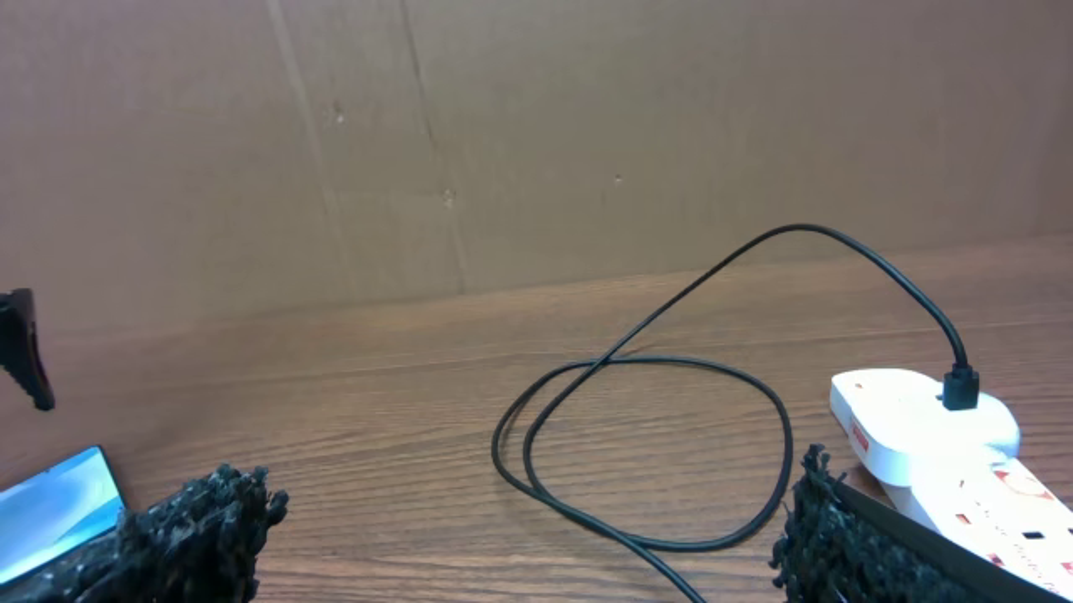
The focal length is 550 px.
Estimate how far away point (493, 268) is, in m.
0.647
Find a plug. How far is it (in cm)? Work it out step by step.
Pixel: (963, 377)
Edges: (960, 367), (960, 409)
Apparent size = 409 − 367 = 42 px
Real size ≈ 2.1 cm
Depth = focal length × real size ÷ apparent size = 550 × 2.1 ÷ 42 = 27.5 cm
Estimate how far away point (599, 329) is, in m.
0.525
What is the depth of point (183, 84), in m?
0.597
